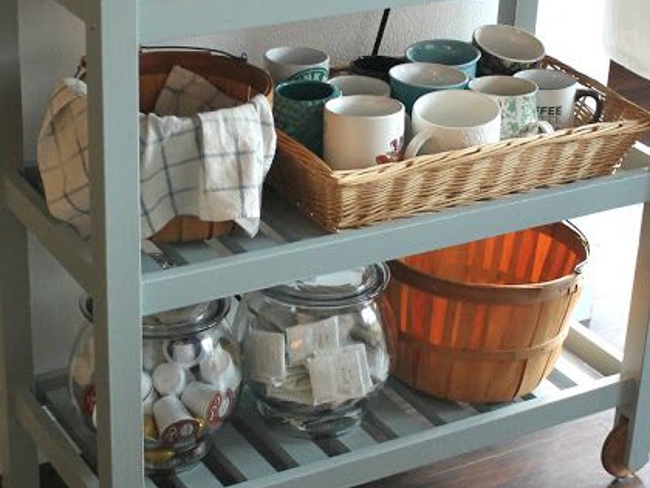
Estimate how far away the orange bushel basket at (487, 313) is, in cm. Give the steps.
Opposite edges: (386, 297), (580, 297)
Real size ≈ 25.4 cm
Apparent size = 580 - 386 = 194 px
Focal length ≈ 2180 px
Depth = focal length * real size / apparent size = 2180 * 25.4 / 194 = 285.4 cm
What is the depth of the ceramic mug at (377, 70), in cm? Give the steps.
Opposite edges: (356, 58), (405, 63)
Real size ≈ 6.5 cm
Apparent size = sqrt((405 - 356)^2 + (63 - 58)^2) = 49 px
Depth = focal length * real size / apparent size = 2180 * 6.5 / 49 = 289.2 cm
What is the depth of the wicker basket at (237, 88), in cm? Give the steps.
Opposite edges: (202, 47), (202, 240)
Real size ≈ 24.0 cm
Apparent size = 240 - 47 = 193 px
Depth = focal length * real size / apparent size = 2180 * 24.0 / 193 = 271.1 cm
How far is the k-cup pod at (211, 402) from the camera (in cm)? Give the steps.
Opposite edges: (180, 395), (231, 411)
Real size ≈ 6.6 cm
Apparent size = sqrt((231 - 180)^2 + (411 - 395)^2) = 53 px
Depth = focal length * real size / apparent size = 2180 * 6.6 / 53 = 271.5 cm
